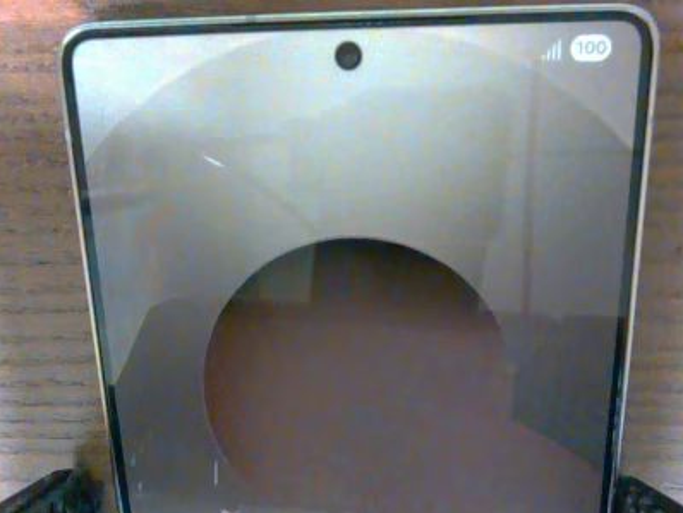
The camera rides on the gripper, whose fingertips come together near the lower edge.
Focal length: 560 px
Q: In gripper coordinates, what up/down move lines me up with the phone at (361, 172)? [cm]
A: up by 5.5 centimetres
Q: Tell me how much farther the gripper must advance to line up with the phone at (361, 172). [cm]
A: about 0.9 centimetres
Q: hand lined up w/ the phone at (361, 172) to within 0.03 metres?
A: no
